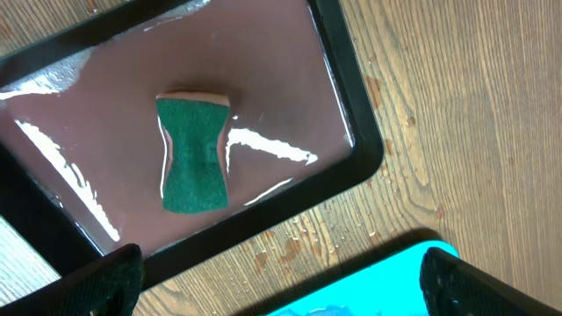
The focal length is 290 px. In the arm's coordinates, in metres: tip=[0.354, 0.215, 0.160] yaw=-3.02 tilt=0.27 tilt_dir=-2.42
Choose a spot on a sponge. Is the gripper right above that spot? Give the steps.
Sponge: pixel (191, 111)
Going straight down, the gripper lands at: (240, 142)
Gap right in the picture ~ -0.035 m
Gap up in the picture ~ 0.032 m
Picture right, in the arm's axes = (cos(yaw), sin(yaw)) = (cos(-3.02), sin(-3.02)) = (-0.993, -0.121)
Picture up, in the arm's axes = (-sin(yaw), cos(yaw)) = (0.121, -0.993)
Move = gap right * picture right + gap up * picture up = -0.035 * (-0.993, -0.121) + 0.032 * (0.121, -0.993) = (0.039, -0.028) m
Goal = tip + move = (0.354, 0.215) + (0.039, -0.028) = (0.393, 0.187) m
Length of the move = sqrt(0.039**2 + (-0.028)**2) = 0.048 m
Lined up (within 0.02 m)? 0.048 >= 0.02, so no
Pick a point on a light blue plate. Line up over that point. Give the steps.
Light blue plate: pixel (379, 292)
Going straight down, the gripper lands at: (240, 142)
Gap right in the picture ~ 0.157 m
Gap up in the picture ~ -0.190 m
Picture right, in the arm's axes = (cos(yaw), sin(yaw)) = (cos(-3.02), sin(-3.02)) = (-0.993, -0.121)
Picture up, in the arm's axes = (-sin(yaw), cos(yaw)) = (0.121, -0.993)
Move = gap right * picture right + gap up * picture up = 0.157 * (-0.993, -0.121) + (-0.190) * (0.121, -0.993) = (-0.179, 0.170) m
Goal = tip + move = (0.354, 0.215) + (-0.179, 0.170) = (0.175, 0.385) m
Length of the move = sqrt((-0.179)**2 + 0.170**2) = 0.247 m
Lined up already (within 0.02 m)? 0.247 >= 0.02, so no
